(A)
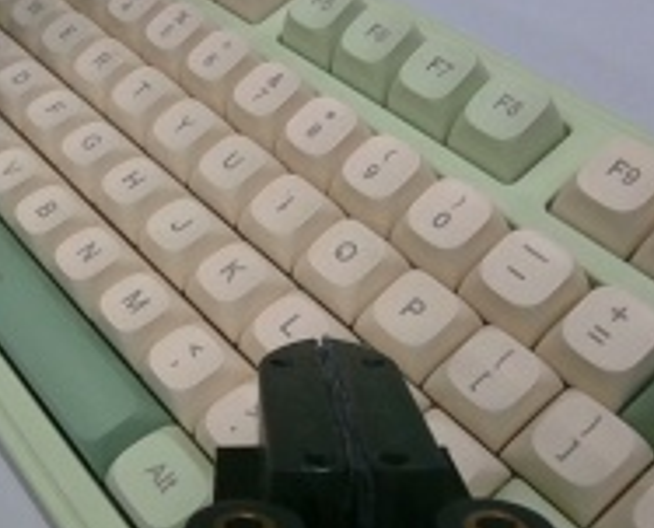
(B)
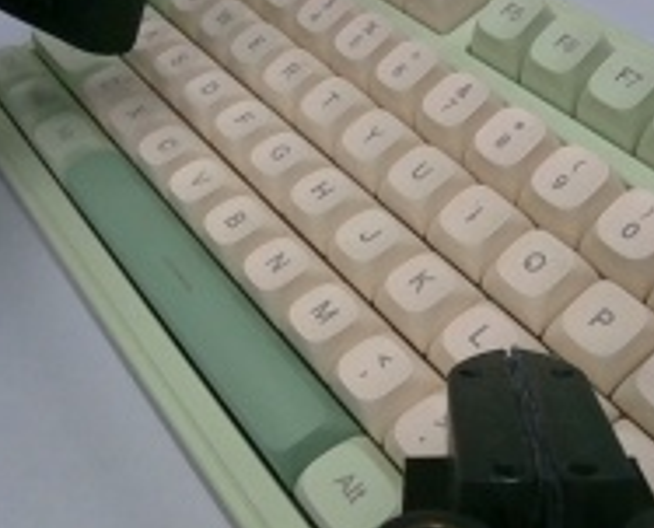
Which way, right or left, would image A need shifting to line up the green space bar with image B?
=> Right.
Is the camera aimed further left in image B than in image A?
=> Yes.
